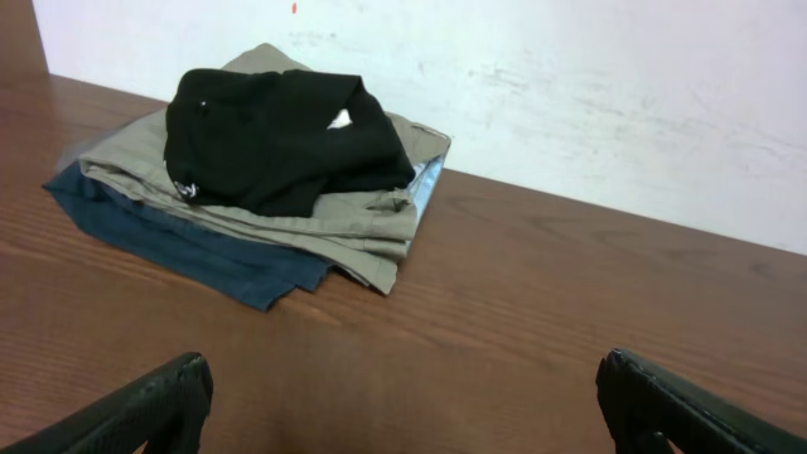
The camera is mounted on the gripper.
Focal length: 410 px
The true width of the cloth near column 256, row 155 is 20.0 cm.
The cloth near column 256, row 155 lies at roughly 33.0 cm from the camera.
